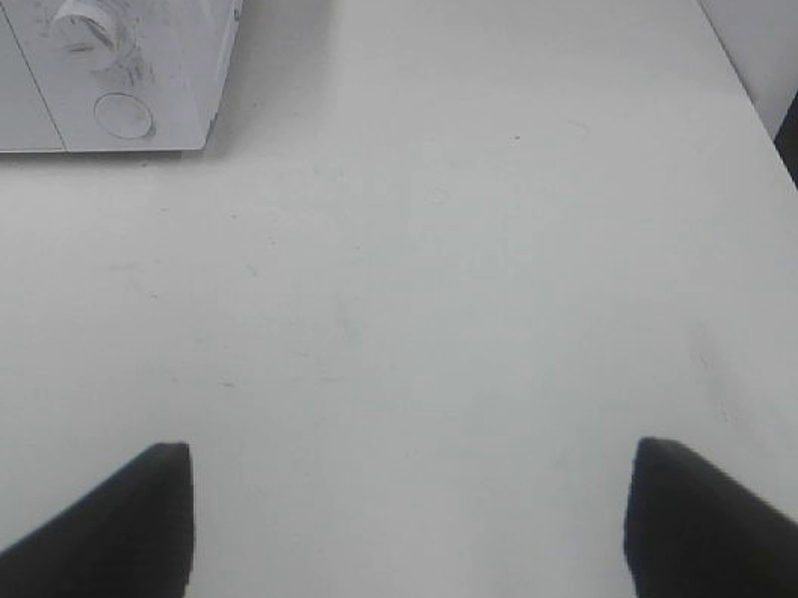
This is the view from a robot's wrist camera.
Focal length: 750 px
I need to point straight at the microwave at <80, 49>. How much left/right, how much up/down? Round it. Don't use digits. Eighteen centimetres to the left / five centimetres up.
